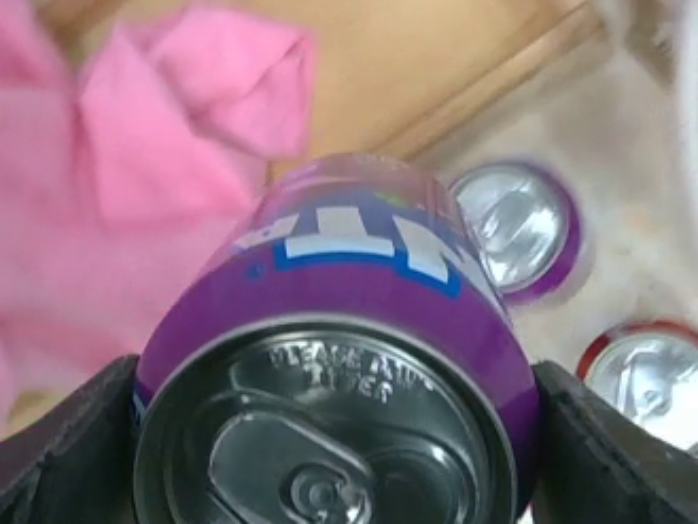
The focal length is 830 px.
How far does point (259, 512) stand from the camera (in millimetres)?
116

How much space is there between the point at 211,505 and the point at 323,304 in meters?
0.033

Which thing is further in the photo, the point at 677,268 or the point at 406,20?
the point at 406,20

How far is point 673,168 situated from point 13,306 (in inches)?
13.12

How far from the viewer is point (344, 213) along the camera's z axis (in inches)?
5.51

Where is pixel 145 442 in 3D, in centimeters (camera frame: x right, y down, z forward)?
(-2.8, 2.5, 11.4)

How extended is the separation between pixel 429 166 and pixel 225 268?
0.349 m

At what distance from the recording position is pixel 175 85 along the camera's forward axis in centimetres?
49.8

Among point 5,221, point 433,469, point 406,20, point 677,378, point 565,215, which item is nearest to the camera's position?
point 433,469

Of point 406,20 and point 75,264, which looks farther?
point 406,20

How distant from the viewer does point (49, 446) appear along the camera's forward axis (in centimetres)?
10.0

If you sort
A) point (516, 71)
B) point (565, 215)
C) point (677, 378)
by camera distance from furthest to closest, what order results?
point (516, 71) > point (565, 215) > point (677, 378)

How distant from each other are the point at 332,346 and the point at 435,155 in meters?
0.357

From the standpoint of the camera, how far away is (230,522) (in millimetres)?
117

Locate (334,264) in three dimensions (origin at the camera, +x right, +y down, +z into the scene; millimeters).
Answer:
(-2, 0, 121)

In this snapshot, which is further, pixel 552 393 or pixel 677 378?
pixel 677 378

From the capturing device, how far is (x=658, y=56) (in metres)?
0.438

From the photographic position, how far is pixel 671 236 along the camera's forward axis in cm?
43.8

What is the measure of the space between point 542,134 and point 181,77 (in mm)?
217

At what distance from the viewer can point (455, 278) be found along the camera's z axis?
0.128 m

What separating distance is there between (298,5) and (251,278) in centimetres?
43.1

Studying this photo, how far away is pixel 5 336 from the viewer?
0.278m

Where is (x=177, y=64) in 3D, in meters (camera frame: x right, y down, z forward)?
(-0.104, -0.119, 0.501)
